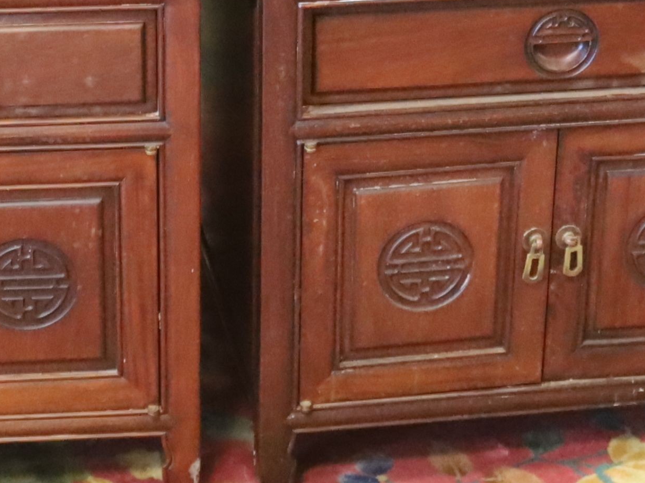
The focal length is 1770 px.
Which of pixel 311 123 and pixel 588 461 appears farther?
pixel 588 461

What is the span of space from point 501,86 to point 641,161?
182 mm

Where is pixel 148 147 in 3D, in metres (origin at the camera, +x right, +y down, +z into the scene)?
(-0.17, -0.09, 1.68)

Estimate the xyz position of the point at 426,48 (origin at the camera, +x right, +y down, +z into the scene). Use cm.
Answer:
(10, -19, 170)

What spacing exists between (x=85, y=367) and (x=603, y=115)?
0.58m

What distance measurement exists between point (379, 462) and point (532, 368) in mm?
213

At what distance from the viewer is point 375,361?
6.06 ft

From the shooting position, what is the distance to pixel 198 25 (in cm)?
163

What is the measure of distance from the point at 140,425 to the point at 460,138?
0.44 meters

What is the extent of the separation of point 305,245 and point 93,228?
0.21 m

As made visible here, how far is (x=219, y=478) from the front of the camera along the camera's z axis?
1.93m

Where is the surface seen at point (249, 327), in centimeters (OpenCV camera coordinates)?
(-8, 9, 190)

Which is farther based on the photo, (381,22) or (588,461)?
(588,461)

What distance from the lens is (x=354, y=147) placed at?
1.73 meters

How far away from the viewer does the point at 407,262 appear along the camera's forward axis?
180cm

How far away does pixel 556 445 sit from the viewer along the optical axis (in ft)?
6.66

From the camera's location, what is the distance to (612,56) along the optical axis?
1.74m

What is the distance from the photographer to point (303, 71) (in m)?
1.68

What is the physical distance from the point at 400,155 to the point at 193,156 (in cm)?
21

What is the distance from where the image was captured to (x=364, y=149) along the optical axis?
173 cm
